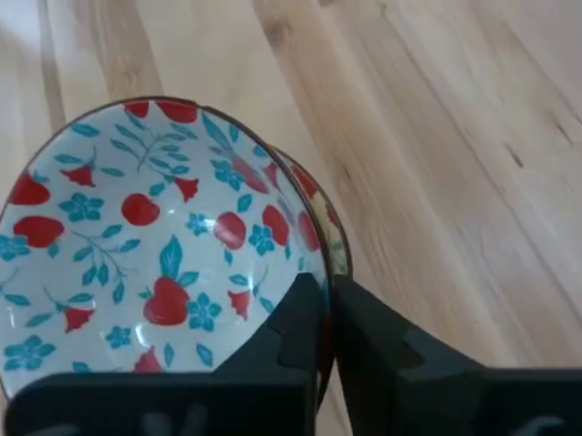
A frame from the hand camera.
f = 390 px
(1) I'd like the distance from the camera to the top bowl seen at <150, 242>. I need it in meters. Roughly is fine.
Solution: 0.16 meters.
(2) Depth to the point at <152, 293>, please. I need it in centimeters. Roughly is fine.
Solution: 16 centimeters.
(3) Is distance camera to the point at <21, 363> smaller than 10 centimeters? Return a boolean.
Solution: False
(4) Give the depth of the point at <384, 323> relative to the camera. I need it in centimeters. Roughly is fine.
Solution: 7 centimeters.
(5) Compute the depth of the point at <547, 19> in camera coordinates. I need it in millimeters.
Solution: 226 millimeters.
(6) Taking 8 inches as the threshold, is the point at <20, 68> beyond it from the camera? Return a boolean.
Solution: True
